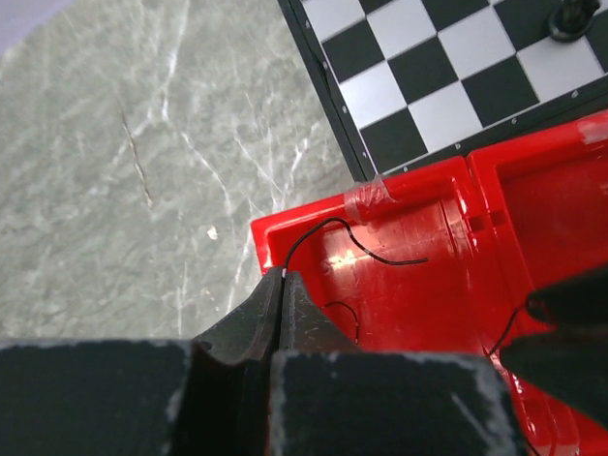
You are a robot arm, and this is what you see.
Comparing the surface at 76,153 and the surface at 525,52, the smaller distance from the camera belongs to the surface at 525,52.
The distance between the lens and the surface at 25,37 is 15 inches.
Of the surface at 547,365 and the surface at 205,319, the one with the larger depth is the surface at 205,319.
